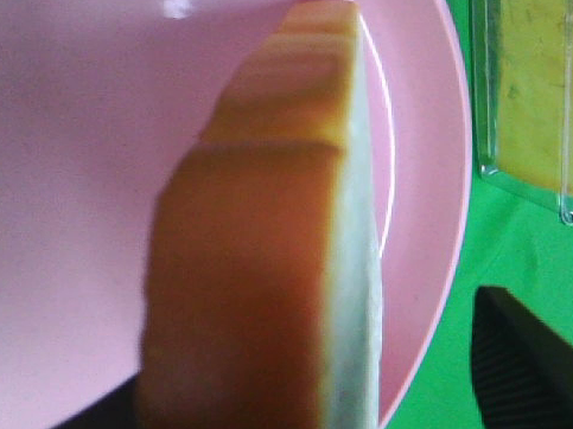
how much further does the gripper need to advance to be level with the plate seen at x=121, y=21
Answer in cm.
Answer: Approximately 4.3 centimetres
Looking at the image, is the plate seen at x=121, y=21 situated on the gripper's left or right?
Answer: Left
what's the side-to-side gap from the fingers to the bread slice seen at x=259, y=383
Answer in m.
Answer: Left: 0.011 metres
